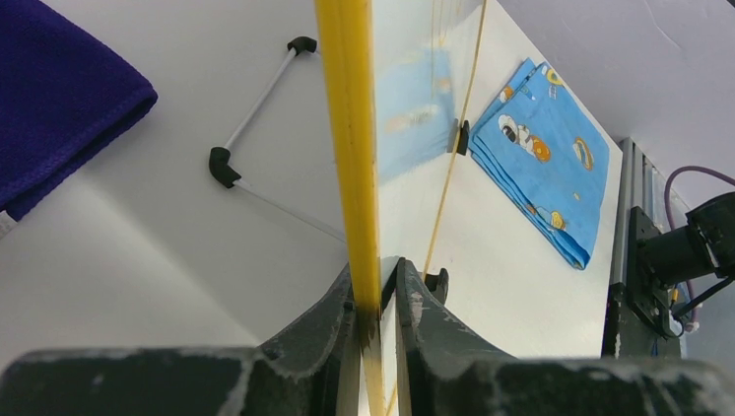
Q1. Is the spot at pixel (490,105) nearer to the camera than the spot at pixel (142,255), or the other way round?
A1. spot at pixel (142,255)

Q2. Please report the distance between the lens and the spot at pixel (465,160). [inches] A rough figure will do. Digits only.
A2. 16

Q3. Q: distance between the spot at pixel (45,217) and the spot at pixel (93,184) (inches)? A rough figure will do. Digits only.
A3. 1

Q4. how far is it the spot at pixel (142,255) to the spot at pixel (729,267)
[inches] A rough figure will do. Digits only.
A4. 22

